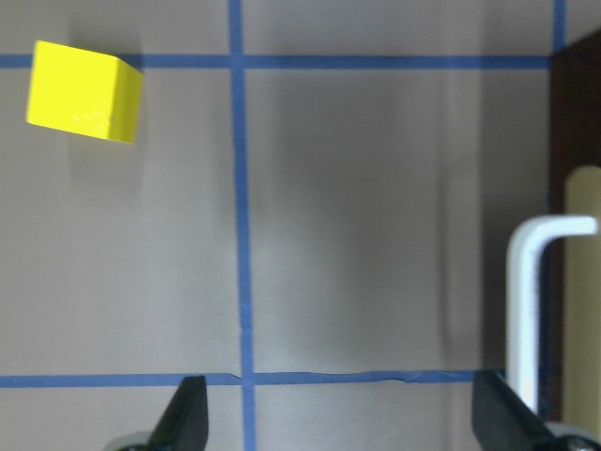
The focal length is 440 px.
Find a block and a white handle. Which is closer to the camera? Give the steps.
Block: at (84, 91), depth ≈ 26.9 cm
White handle: at (532, 235), depth ≈ 18.1 cm
Comparison: 18.1 < 26.9
Closer to the camera: white handle
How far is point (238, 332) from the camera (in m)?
0.34
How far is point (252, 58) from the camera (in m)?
0.32
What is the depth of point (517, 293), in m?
0.19
